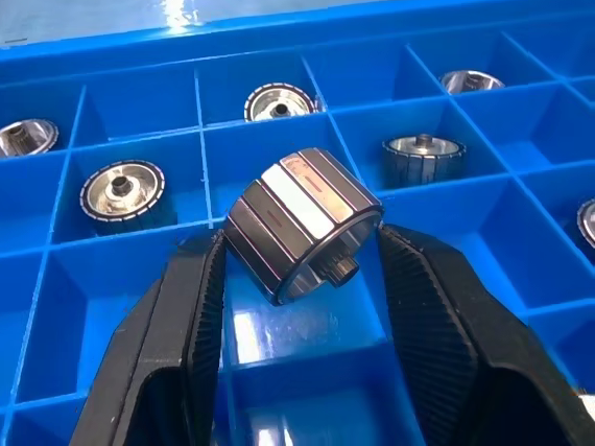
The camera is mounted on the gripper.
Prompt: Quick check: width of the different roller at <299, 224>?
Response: 3.3 centimetres

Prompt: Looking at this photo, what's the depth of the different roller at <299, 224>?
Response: 9.0 centimetres

